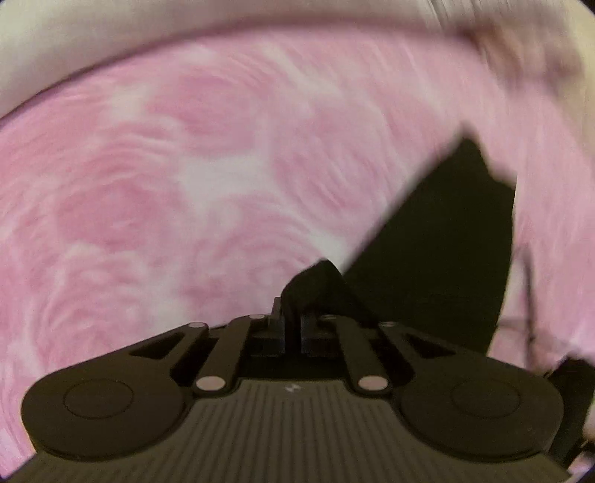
Q1. Could you estimate how far pixel x=351, y=362 is from the camera?
(A) 7.1 centimeters (B) 12.4 centimeters
A1. A

Q2. Compare the depth of pixel x=415, y=342 and pixel x=490, y=133. Which is farther?
(A) pixel x=490, y=133 (B) pixel x=415, y=342
A2. A

Q3. Let me know the depth of pixel x=173, y=398.
(A) 5.3 centimeters (B) 10.6 centimeters (C) 1.4 centimeters (D) 2.7 centimeters
A3. A

Q4. Distance between pixel x=173, y=398 and pixel x=495, y=250 please
(A) 30.3 centimeters (B) 60.1 centimeters
A4. A

Q5. Distance, pixel x=415, y=342 to pixel x=490, y=133?
(A) 23.8 centimeters (B) 56.9 centimeters (C) 88.0 centimeters (D) 36.8 centimeters
A5. D

Q6. What's the camera's distance to pixel x=174, y=162?
(A) 212.2 centimeters (B) 97.5 centimeters (C) 44.8 centimeters (D) 20.6 centimeters
A6. D

Q7. How far from the camera would you say pixel x=495, y=250 is?
(A) 23.5 centimeters (B) 33.9 centimeters
A7. A

Q8. Give the 3D distance separating pixel x=518, y=337 and pixel x=351, y=362.
(A) 13.1 centimeters (B) 30.5 centimeters (C) 20.0 centimeters
A8. B

